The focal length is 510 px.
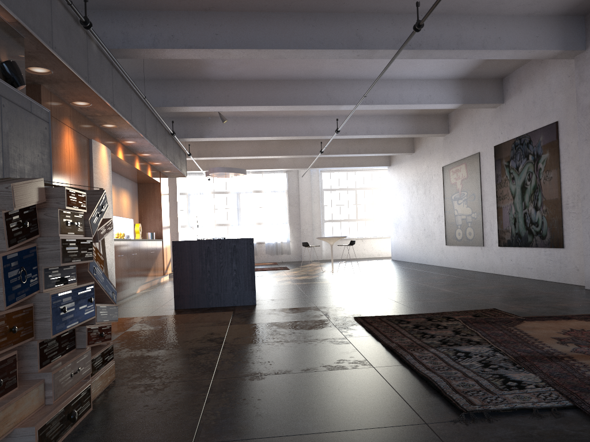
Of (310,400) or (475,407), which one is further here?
(310,400)

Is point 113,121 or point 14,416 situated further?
point 113,121

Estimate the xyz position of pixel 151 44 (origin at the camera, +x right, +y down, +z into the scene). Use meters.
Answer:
(-2.15, -2.45, 6.63)

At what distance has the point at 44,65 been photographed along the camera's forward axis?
4.99 metres

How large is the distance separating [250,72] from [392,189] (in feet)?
34.1

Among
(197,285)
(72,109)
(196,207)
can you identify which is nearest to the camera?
(72,109)

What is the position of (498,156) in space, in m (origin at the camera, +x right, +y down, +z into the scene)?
(3.76, -1.56, 10.55)

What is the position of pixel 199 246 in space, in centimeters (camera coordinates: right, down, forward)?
(-166, 20, 721)

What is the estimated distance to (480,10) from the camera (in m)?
7.05

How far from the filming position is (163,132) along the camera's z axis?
34.1 ft

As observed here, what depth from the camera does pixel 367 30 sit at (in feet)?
22.9

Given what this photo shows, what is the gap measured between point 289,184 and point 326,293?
43.3 ft

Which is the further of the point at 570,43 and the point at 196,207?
the point at 196,207

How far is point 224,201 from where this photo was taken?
68.6 feet

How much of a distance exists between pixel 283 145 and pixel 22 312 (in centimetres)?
1351

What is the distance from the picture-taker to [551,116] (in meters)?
8.66

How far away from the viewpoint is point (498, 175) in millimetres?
10575

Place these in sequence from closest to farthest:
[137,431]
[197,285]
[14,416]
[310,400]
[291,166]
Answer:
[14,416] < [137,431] < [310,400] < [197,285] < [291,166]

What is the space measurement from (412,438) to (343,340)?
223cm

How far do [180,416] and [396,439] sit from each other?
1.16 meters

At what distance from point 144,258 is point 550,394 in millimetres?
9001

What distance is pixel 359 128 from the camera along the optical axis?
12.9 m

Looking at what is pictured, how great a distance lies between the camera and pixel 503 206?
34.2 feet
